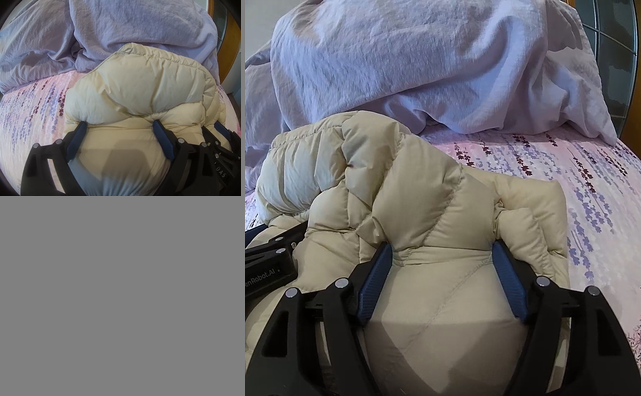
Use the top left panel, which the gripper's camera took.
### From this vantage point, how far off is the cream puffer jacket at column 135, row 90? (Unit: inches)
About 3.4 inches.

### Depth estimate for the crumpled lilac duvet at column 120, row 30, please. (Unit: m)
Depth: 0.160 metres.

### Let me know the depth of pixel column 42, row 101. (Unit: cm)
About 17.0 centimetres from the camera.

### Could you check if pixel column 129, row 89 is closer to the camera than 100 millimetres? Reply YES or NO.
YES

